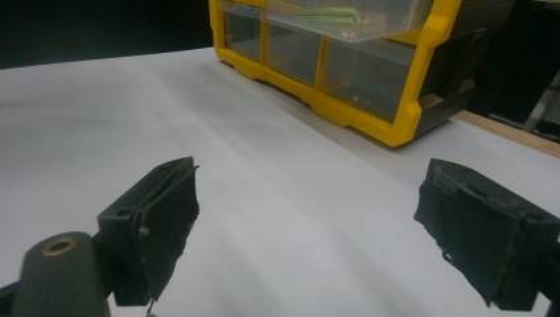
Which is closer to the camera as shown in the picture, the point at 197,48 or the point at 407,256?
the point at 407,256

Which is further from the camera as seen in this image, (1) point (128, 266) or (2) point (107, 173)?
(2) point (107, 173)

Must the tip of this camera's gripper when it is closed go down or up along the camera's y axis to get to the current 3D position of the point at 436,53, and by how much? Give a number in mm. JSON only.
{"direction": "up", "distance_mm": 102}

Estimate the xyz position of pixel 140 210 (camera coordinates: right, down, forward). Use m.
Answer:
(-0.033, 0.012, 0.068)

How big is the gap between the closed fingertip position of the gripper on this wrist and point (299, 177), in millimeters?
152

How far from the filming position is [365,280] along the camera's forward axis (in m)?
0.180

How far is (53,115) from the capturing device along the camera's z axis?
0.337 meters

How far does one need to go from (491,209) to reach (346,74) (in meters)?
0.294

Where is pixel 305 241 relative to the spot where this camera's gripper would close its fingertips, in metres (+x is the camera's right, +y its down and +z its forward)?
(0.010, 0.052, 0.091)

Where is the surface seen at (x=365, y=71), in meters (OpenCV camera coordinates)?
(0.093, -0.093, 0.311)

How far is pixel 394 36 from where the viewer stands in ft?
0.872

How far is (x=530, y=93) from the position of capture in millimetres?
1277

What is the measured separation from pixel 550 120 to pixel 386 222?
1561 mm

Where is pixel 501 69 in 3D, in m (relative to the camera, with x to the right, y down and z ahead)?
(1.006, -0.402, 1.291)

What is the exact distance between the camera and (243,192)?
0.244 meters

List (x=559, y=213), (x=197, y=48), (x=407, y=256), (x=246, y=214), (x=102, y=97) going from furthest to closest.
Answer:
(x=197, y=48)
(x=102, y=97)
(x=559, y=213)
(x=246, y=214)
(x=407, y=256)

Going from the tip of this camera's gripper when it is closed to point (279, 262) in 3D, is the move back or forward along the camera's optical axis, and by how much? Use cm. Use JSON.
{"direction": "forward", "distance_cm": 7.6}

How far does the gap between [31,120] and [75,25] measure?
0.257 meters

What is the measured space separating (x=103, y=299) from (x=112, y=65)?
0.543 meters

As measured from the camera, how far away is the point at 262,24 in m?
0.415

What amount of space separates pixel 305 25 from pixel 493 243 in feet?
0.720

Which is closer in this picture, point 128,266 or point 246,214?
point 128,266

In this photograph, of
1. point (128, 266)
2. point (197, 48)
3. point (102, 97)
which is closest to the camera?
point (128, 266)

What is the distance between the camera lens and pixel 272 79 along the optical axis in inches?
16.87

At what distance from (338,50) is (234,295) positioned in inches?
10.86

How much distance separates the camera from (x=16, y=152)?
0.274 metres

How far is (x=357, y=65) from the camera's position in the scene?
316 millimetres
